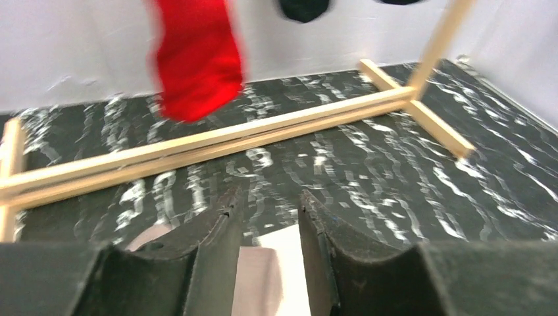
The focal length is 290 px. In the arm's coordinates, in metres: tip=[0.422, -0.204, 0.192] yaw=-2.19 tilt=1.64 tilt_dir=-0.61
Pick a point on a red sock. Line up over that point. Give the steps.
Red sock: pixel (196, 58)
Where the gripper would land: (252, 299)
Gap right in the image ≈ -0.056 m
Gap up in the image ≈ 0.104 m
Image right, in the arm's axes = (cos(yaw), sin(yaw)) = (cos(-2.19), sin(-2.19)) = (-0.580, -0.814)
Image up, in the arm's axes = (-sin(yaw), cos(yaw)) = (0.814, -0.580)
Move = gap right · image right + gap up · image up = -0.056 · (-0.580, -0.814) + 0.104 · (0.814, -0.580) = (0.117, -0.015) m
Target = tip + move = (0.422, -0.204) + (0.117, -0.015) = (0.539, -0.219) m
Distance to move = √(0.117² + (-0.015)²) = 0.118 m
Lined up already (within 0.02 m)? 0.118 ≥ 0.02, so no
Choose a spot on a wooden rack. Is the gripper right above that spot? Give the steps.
Wooden rack: pixel (35, 187)
Where the gripper would land: (252, 299)
Gap right in the image ≈ -0.242 m
Gap up in the image ≈ 0.098 m
Image right, in the arm's axes = (cos(yaw), sin(yaw)) = (cos(-2.19), sin(-2.19)) = (-0.580, -0.814)
Image up, in the arm's axes = (-sin(yaw), cos(yaw)) = (0.814, -0.580)
Move = gap right · image right + gap up · image up = -0.242 · (-0.580, -0.814) + 0.098 · (0.814, -0.580) = (0.220, 0.140) m
Target = tip + move = (0.422, -0.204) + (0.220, 0.140) = (0.642, -0.064) m
Distance to move = √(0.220² + 0.140²) = 0.261 m
Lined up (within 0.02 m)? 0.261 ≥ 0.02, so no
